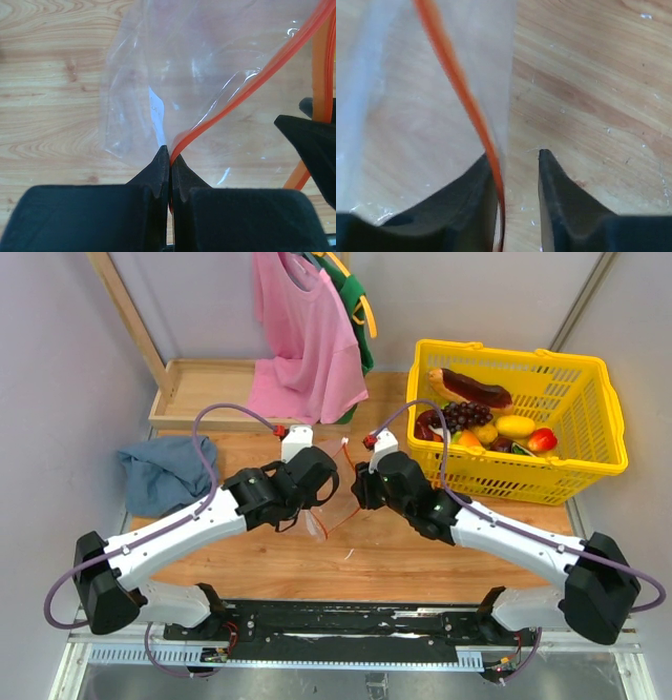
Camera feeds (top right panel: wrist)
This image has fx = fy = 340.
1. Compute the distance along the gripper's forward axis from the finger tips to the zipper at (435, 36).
6.8 inches
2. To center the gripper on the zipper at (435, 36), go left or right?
left
